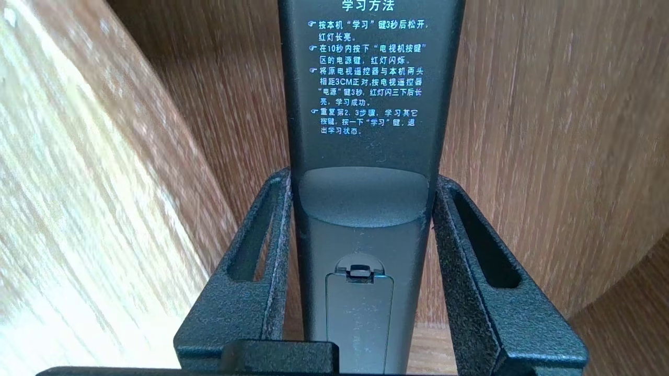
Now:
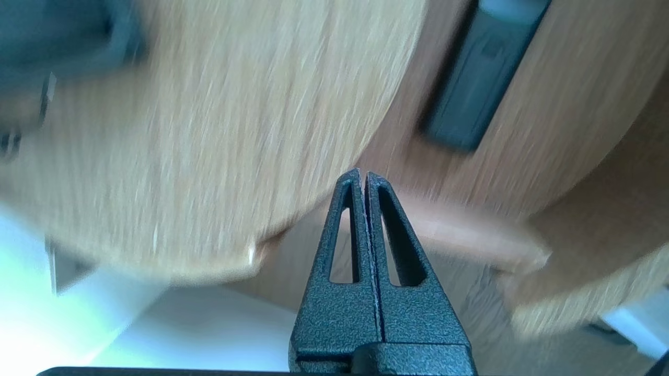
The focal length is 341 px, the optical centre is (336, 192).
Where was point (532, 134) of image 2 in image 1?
[521, 243]
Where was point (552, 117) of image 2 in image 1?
[544, 217]
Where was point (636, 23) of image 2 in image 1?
[653, 63]
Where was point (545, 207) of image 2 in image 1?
[568, 320]
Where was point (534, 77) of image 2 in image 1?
[501, 174]
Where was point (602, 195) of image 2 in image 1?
[654, 336]
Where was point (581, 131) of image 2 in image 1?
[598, 227]
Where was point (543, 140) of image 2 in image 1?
[540, 247]
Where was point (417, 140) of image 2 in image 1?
hidden
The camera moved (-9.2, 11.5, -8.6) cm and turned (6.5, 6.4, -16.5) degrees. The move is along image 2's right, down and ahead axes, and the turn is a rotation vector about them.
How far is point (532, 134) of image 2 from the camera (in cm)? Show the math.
Same point in image 1: (521, 243)
Lens distortion: small
With the camera's turn undone = (521, 243) rotated by (-6.5, -6.4, 16.5) degrees = (453, 324)
Parallax in y = 324 - 134 = 190 px
Pixels from centre = 324 - 192 = 132 px
Depth = (focal length * move down - pixels from centre * move ahead) / parallax = (341 * 11.5 - 132 * (-8.6)) / 190 = (3921.5 - (-1135.2)) / 190 = 5056.7 / 190 = 26.6 cm
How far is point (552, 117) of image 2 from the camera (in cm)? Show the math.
Same point in image 1: (544, 217)
Lens distortion: small
With the camera's turn undone = (544, 217) rotated by (-6.5, -6.4, 16.5) degrees = (479, 305)
Parallax in y = 305 - 117 = 188 px
Pixels from centre = 305 - 192 = 113 px
Depth = (focal length * move down - pixels from centre * move ahead) / parallax = (341 * 11.5 - 113 * (-8.6)) / 188 = (3921.5 - (-971.8)) / 188 = 4893.3 / 188 = 26.0 cm
